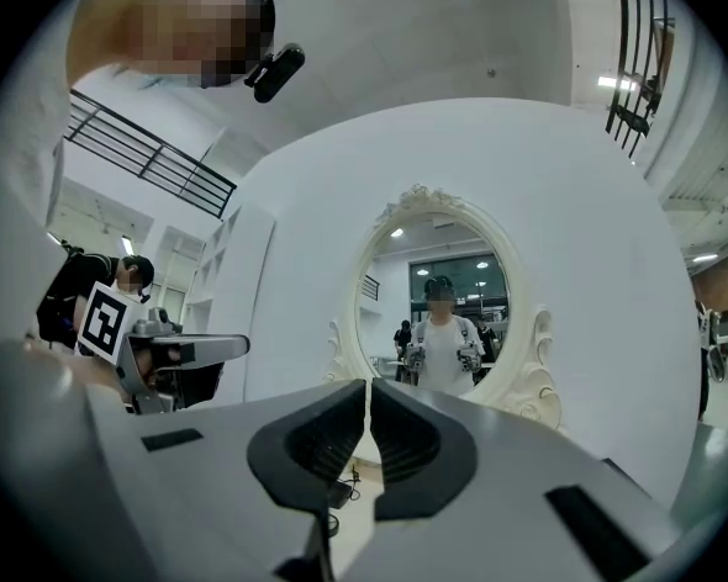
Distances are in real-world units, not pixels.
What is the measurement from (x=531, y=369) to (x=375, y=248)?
0.57 meters

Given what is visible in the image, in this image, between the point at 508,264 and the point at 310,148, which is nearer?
the point at 508,264

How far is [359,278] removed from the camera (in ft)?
2.12

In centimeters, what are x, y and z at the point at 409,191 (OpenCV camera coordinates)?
(14.7, -33.2, 56.5)

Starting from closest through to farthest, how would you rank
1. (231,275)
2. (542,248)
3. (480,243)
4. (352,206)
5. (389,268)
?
(542,248) → (480,243) → (389,268) → (352,206) → (231,275)

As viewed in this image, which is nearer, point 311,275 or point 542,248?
point 542,248

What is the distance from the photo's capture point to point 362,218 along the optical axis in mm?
716

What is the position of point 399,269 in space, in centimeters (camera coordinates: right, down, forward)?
(11.6, -7.2, 60.7)

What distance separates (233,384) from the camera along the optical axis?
0.89 metres

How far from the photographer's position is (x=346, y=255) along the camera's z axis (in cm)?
71.4

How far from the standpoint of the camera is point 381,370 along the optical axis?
0.54m

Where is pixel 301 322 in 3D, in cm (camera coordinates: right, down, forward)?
(-26.8, 13.5, 77.8)

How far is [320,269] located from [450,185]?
1.954 feet

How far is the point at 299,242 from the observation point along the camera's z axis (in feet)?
3.10

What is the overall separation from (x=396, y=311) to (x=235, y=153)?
18.235 feet

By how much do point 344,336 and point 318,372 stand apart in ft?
0.70

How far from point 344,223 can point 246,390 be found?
3.511 ft

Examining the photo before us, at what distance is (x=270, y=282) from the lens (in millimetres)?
1014

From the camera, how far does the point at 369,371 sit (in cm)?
52.8

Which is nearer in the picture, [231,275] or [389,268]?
[389,268]

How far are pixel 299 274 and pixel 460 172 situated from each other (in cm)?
79.6

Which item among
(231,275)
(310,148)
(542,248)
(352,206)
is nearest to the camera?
(542,248)

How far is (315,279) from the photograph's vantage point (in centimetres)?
78.9
